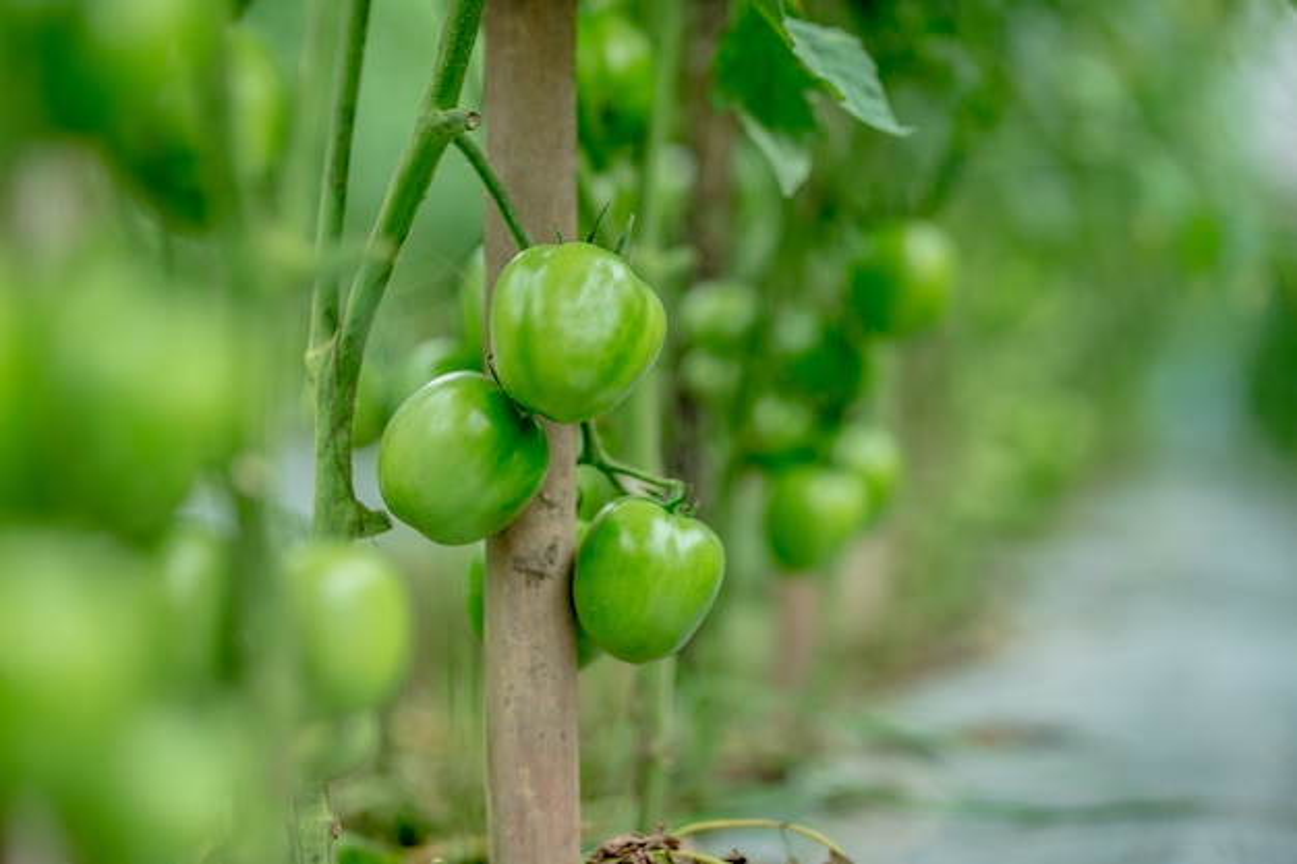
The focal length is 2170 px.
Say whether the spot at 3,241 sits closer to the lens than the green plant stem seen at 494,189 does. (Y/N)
Y

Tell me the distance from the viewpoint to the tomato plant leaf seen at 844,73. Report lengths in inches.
It's 32.8 inches away.

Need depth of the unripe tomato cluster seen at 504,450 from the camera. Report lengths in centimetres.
Somewhere near 73.0 centimetres.

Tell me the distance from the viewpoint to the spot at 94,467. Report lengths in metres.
0.475 metres from the camera.

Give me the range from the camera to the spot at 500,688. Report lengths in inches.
30.2 inches.

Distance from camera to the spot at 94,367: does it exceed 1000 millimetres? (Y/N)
N

